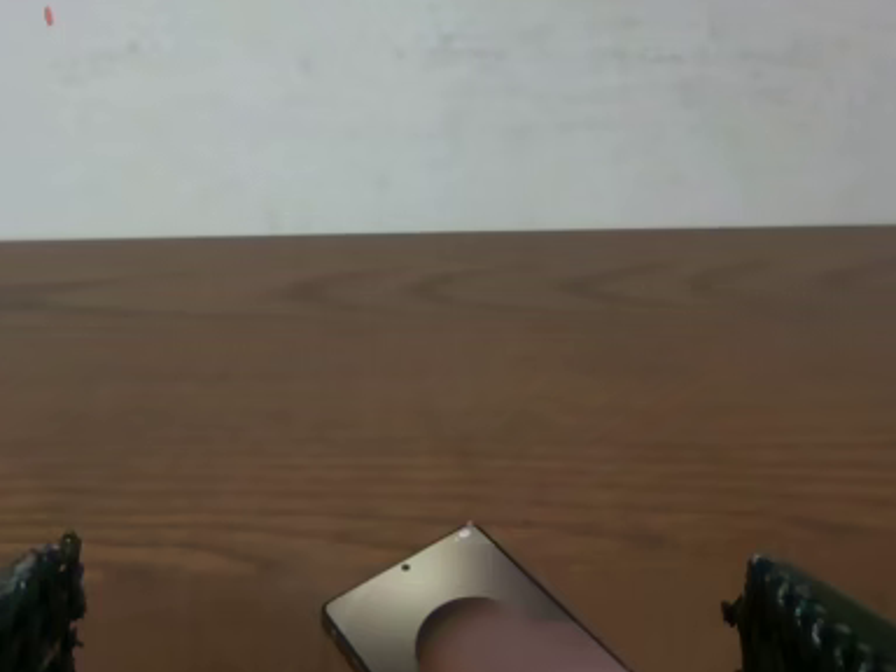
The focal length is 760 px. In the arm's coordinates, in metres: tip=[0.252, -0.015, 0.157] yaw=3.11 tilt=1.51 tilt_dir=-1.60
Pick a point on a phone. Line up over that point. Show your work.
Phone: pixel (495, 668)
Where the gripper would land: below the image
Gap right in the image ≈ 0.030 m
Gap up in the image ≈ 0.108 m
Image right, in the arm's axes = (cos(yaw), sin(yaw)) = (cos(3.11), sin(3.11)) = (-1.000, 0.032)
Image up, in the arm's axes = (-sin(yaw), cos(yaw)) = (-0.032, -1.000)
Move = gap right * image right + gap up * image up = 0.030 * (-1.000, 0.032) + 0.108 * (-0.032, -1.000) = (-0.033, -0.107) m
Target = tip + move = (0.252, -0.015) + (-0.033, -0.107) = (0.219, -0.122) m
Distance to move = sqrt((-0.033)^2 + (-0.107)^2) = 0.112 m
Already lined up (within 0.02 m)? 0.112 >= 0.02, so no
